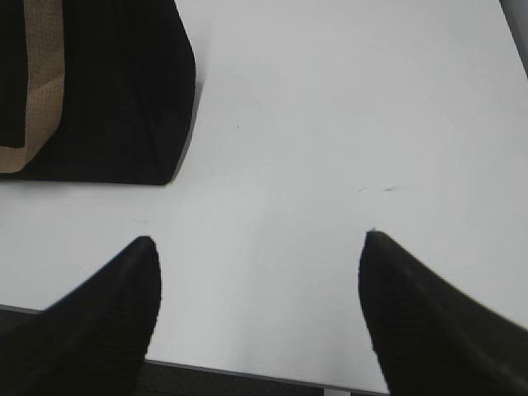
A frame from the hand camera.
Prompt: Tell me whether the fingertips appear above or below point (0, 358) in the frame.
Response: above

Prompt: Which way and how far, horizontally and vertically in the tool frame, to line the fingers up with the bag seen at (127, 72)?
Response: 0.094 metres to the left, 0.024 metres up

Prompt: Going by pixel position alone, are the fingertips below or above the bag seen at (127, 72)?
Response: below

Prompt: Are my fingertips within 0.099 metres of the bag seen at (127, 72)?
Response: no

